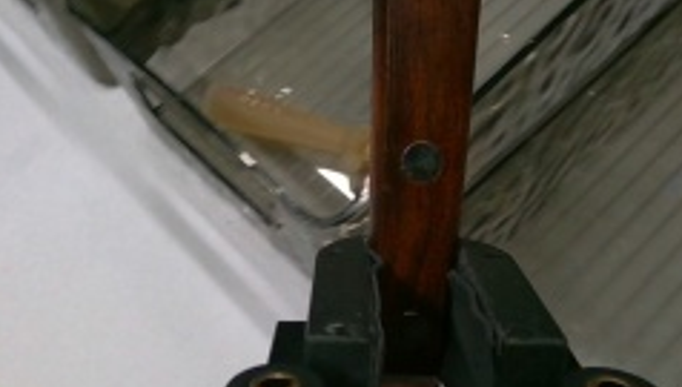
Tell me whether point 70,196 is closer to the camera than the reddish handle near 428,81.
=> no
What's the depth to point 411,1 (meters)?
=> approximately 0.079 meters
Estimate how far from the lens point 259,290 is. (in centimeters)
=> approximately 25.5 centimeters
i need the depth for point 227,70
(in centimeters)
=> approximately 32.0 centimeters
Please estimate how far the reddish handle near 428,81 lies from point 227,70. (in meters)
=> approximately 0.252 meters
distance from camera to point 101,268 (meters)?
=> approximately 0.272 meters
